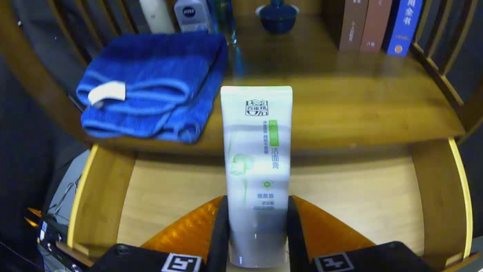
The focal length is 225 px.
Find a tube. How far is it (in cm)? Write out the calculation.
Location: (257, 163)
Edge pixels: (226, 177), (289, 177)
Span in pixels = 289 − 226 = 63 px
Physical span ≈ 3.7 cm
Depth = focal length × physical span / span in pixels = 225 × 3.7 / 63 = 13.2 cm
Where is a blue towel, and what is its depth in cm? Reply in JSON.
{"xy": [151, 85], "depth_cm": 22.8}
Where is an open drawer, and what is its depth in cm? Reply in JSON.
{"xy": [364, 198], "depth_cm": 28.8}
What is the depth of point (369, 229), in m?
0.26
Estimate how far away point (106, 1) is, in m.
0.27
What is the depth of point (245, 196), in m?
0.12
